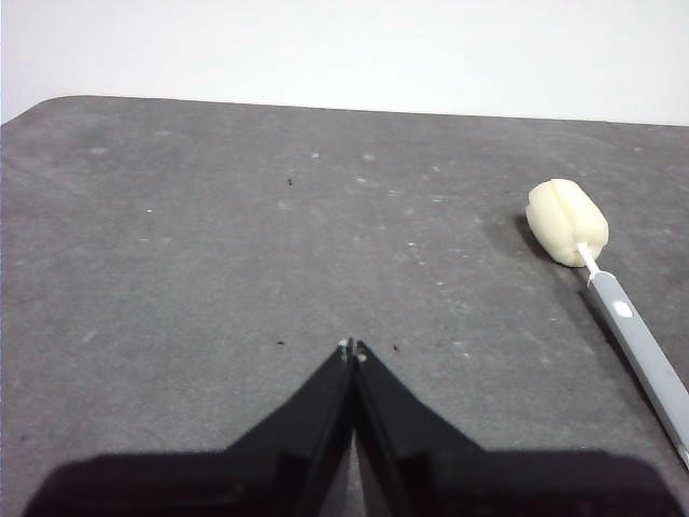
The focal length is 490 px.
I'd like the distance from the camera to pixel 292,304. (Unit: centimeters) around 33.9 cm
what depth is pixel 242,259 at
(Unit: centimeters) around 38.1 cm
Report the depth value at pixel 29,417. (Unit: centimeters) around 24.6 cm
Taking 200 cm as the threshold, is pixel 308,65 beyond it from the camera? nope
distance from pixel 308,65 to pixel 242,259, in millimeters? around 424 mm
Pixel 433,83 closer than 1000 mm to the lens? yep
